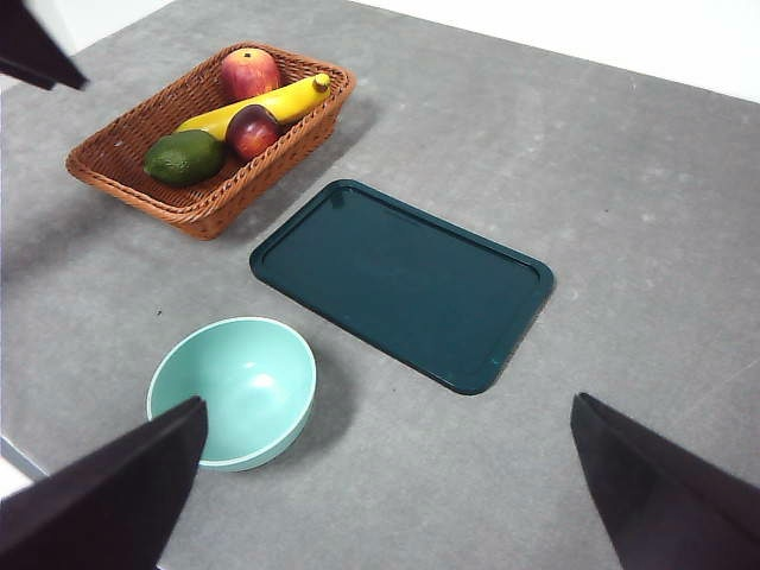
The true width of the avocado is 0.059 meters.
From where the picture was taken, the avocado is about 0.578 meters away.
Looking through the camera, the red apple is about 0.656 meters away.
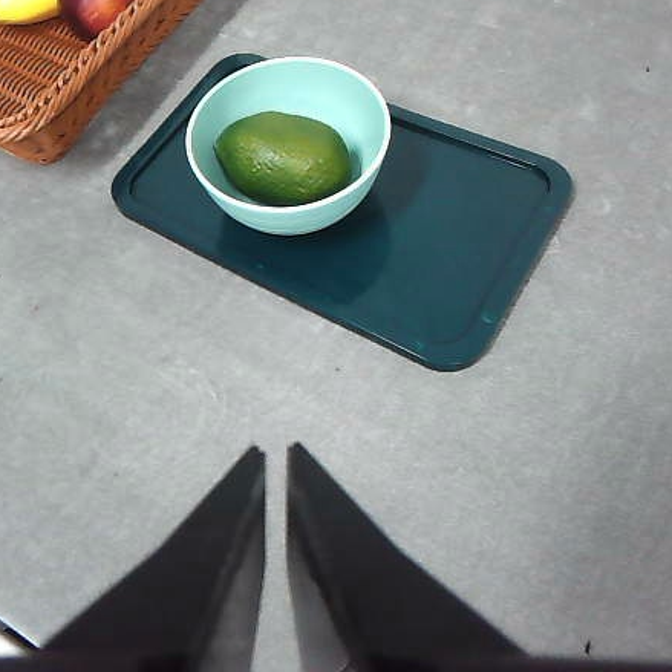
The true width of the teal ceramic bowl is 0.118 meters.
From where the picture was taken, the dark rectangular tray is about 0.414 meters away.
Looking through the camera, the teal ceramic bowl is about 0.419 meters away.
